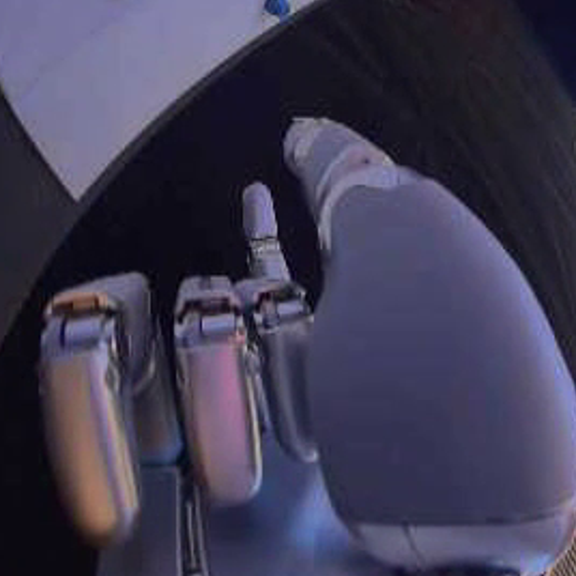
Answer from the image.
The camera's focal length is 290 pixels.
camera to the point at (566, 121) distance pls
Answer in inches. 50.4 inches
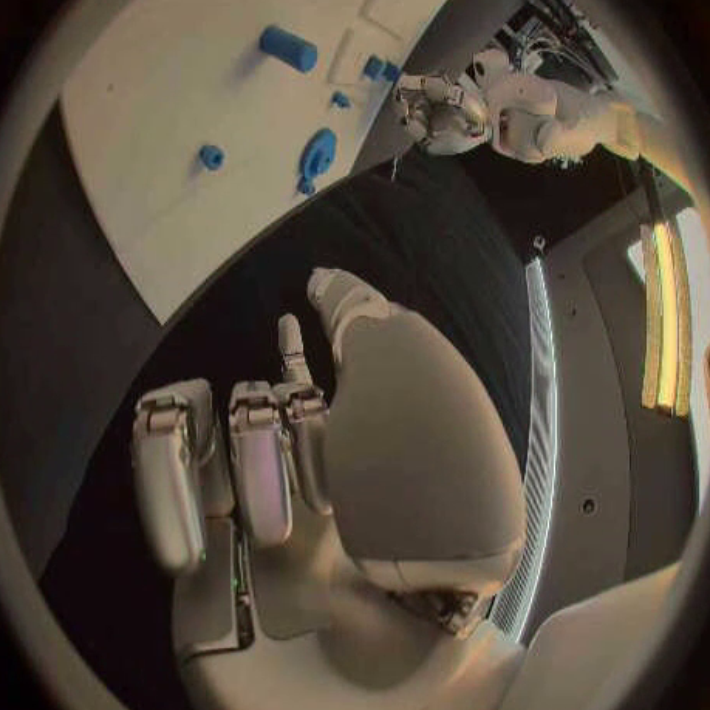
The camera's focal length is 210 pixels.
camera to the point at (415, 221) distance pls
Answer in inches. 42.4 inches
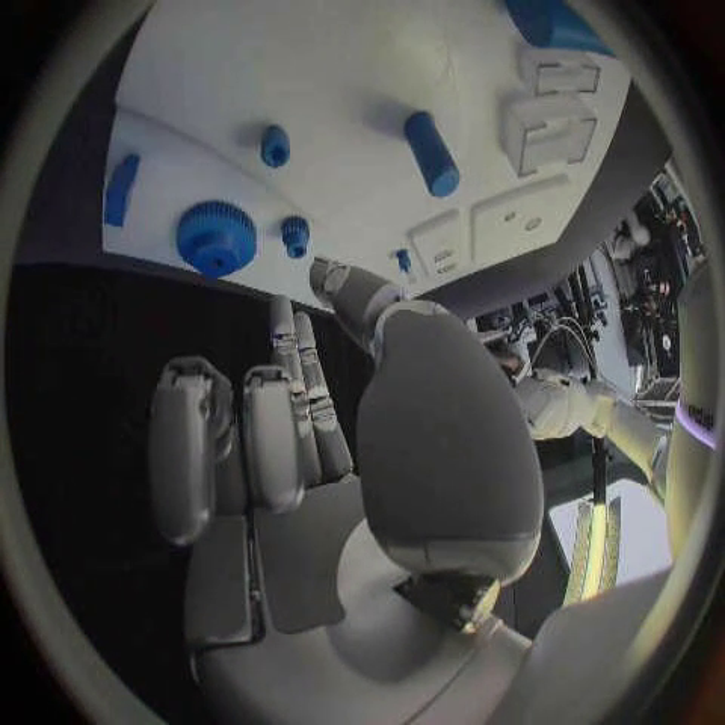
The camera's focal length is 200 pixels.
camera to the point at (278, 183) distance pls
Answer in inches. 3.9 inches
